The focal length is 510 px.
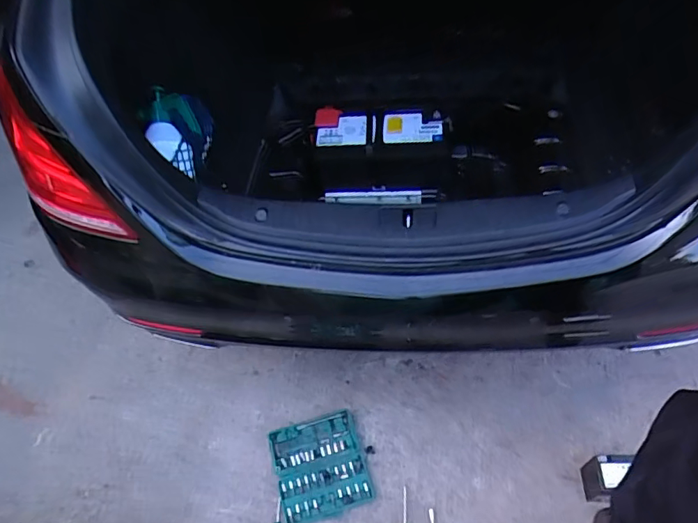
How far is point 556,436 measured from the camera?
132.1 cm

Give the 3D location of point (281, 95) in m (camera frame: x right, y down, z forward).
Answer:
(-0.165, -0.410, 1.287)

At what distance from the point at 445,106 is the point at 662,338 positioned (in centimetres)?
78.2

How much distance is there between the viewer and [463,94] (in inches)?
54.01

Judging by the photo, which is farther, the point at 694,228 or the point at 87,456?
the point at 87,456

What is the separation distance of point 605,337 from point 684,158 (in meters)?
0.382

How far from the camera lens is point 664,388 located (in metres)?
1.322

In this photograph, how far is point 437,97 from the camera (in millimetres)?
1369

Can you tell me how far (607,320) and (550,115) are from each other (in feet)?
2.091

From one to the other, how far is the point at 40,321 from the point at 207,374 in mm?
521

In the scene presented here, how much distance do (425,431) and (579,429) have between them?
42.0 cm

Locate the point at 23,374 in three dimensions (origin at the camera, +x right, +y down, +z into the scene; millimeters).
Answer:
(-911, 319, 1449)

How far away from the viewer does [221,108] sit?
1311mm

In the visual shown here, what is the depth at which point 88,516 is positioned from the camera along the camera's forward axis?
124.1 cm

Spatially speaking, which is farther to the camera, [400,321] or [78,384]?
[78,384]

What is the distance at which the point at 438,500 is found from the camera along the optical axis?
1244 mm

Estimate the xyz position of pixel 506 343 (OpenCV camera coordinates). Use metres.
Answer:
(0.323, 0.169, 1.013)

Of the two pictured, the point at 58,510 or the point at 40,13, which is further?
the point at 58,510

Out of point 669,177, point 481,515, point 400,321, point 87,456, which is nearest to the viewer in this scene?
point 669,177

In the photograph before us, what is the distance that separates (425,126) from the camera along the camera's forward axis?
4.327ft

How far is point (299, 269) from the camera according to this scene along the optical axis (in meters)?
0.978

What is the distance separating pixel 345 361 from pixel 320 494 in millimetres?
368

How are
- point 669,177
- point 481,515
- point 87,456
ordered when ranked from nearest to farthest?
point 669,177 → point 481,515 → point 87,456
